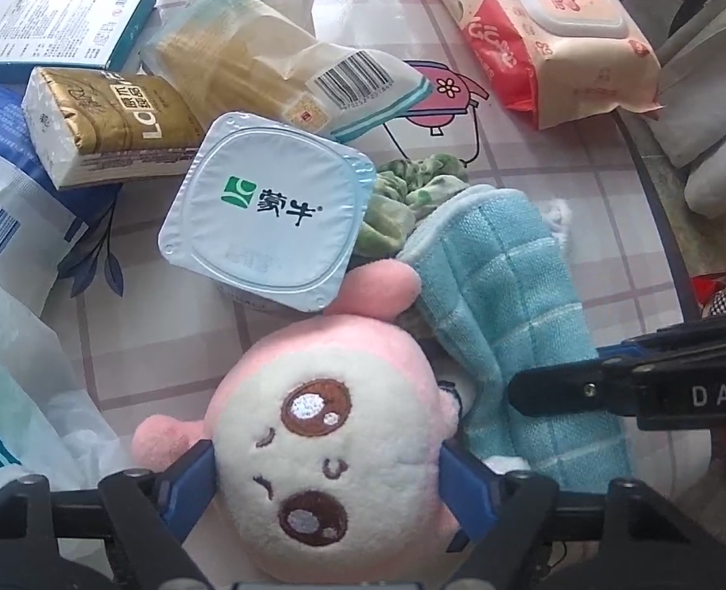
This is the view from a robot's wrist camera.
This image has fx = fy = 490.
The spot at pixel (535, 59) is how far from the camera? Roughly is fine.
approx. 9 in

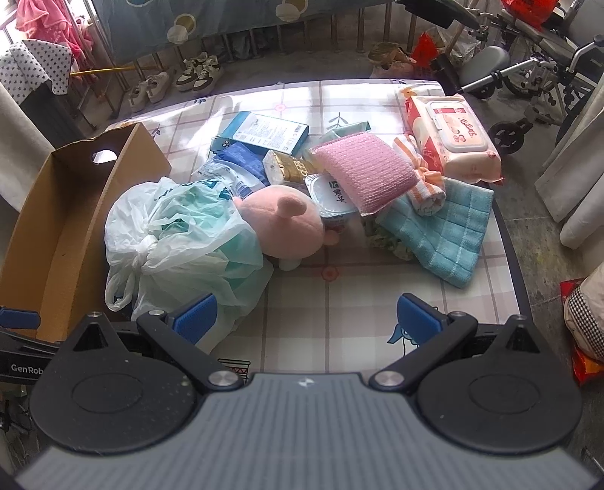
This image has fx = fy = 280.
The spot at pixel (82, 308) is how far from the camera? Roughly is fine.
approx. 9 in

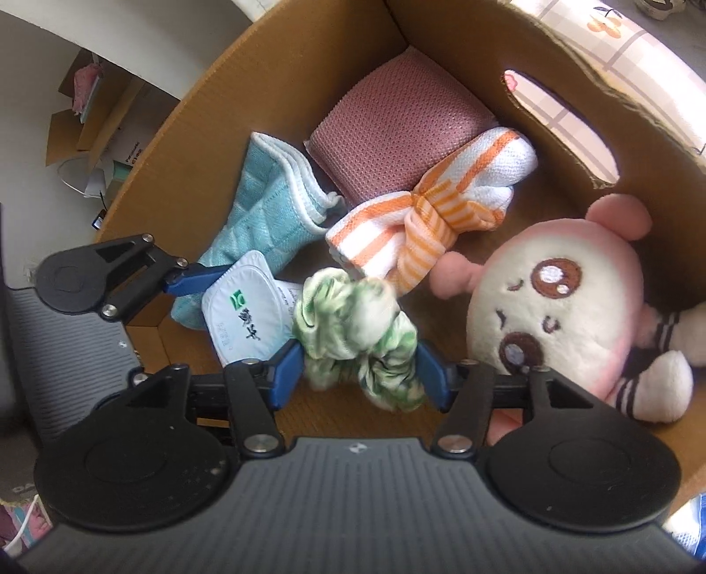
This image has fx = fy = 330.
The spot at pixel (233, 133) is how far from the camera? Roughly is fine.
approx. 7 in

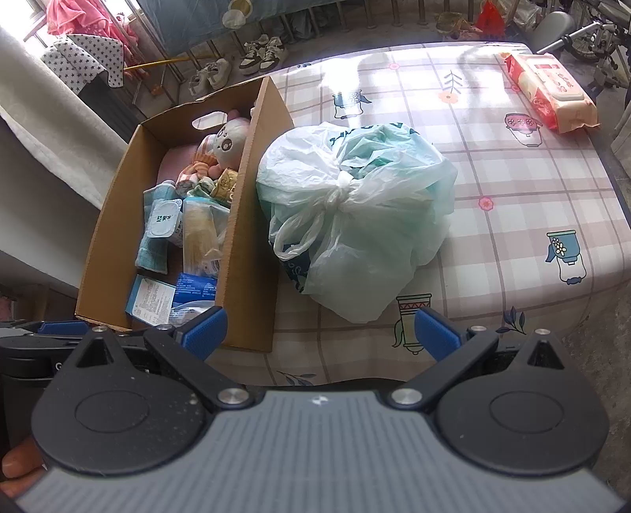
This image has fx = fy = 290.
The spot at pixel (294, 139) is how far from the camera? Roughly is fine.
approx. 13 in

